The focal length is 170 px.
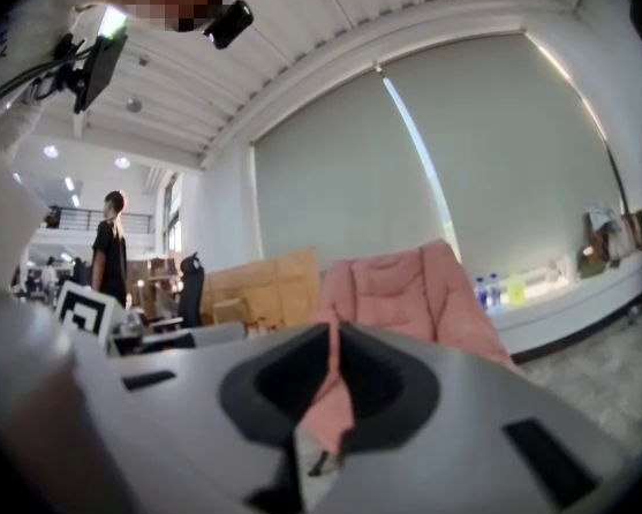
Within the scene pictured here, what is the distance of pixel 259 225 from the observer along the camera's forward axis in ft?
5.960

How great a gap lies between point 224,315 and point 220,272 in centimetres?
61.6

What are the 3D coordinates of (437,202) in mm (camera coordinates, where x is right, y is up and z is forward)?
(755, 343, 949)

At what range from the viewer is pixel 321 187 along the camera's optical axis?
1.407 metres

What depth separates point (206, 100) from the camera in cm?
133.3

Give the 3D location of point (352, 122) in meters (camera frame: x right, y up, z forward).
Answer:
(0.258, 1.143, 1.209)

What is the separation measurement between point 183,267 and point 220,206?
3.061 feet

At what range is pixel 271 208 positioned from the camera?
1.723m

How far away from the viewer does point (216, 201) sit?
2017 mm

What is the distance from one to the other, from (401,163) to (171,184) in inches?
254.84

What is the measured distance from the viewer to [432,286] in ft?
2.098

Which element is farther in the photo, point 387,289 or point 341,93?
point 341,93

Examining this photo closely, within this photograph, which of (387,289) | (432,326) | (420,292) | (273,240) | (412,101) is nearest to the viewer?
(432,326)

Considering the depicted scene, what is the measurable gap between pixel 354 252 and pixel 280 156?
1299mm

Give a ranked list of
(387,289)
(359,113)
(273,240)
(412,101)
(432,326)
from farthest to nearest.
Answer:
(273,240) > (359,113) > (412,101) > (387,289) > (432,326)

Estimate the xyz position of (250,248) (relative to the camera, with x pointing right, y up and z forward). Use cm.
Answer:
(-72.5, 8.1, 172.2)

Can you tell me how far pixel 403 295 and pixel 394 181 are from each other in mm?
802

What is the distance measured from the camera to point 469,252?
853 millimetres

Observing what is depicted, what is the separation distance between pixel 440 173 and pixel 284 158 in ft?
4.810

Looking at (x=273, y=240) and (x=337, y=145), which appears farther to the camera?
(x=273, y=240)

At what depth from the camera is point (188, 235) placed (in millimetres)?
2573

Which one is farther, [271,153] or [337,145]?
[271,153]

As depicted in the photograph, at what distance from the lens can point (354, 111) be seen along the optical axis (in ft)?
3.894
